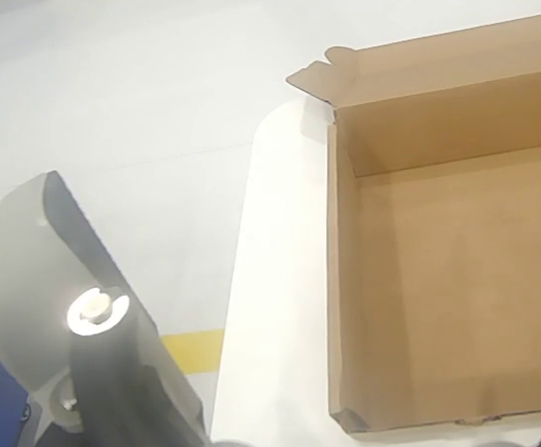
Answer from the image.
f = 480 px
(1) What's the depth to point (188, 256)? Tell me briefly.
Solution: The camera is 1.42 m from point (188, 256).
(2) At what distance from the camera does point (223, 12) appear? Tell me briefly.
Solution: Estimated at 2.19 m.
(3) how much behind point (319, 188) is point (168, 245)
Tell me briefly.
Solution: Roughly 1.05 m.
